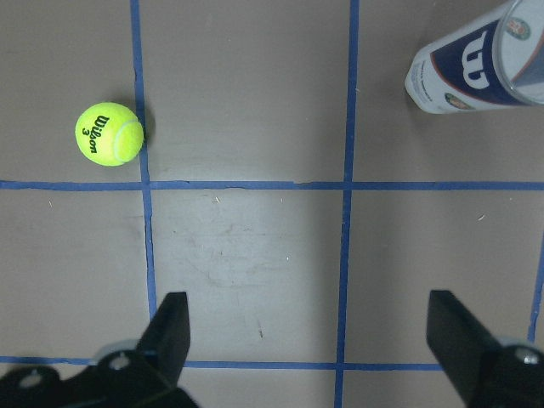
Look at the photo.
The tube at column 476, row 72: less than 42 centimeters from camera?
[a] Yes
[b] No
a
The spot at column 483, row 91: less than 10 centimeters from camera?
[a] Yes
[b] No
b
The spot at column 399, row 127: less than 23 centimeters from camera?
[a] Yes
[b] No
b
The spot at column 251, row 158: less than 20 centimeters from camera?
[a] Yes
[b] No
b
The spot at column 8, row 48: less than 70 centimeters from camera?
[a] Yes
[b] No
a
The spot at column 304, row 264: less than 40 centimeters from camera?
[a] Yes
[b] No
b
